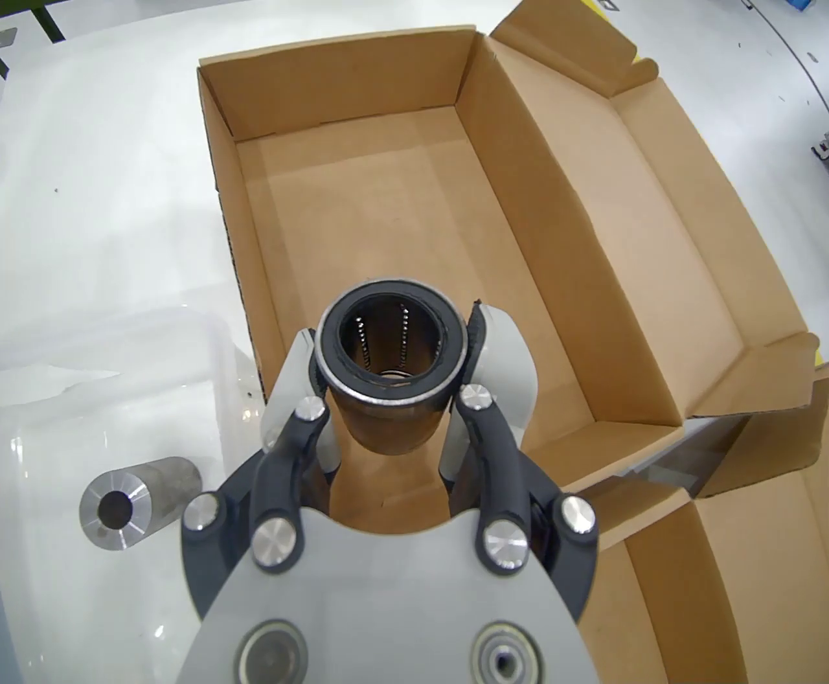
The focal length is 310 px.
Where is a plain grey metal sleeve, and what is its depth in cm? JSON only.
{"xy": [138, 501], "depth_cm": 14.2}
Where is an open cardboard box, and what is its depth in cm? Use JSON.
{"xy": [388, 193], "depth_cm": 25.4}
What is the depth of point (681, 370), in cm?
17.9
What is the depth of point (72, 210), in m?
0.227
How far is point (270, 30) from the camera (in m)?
0.292
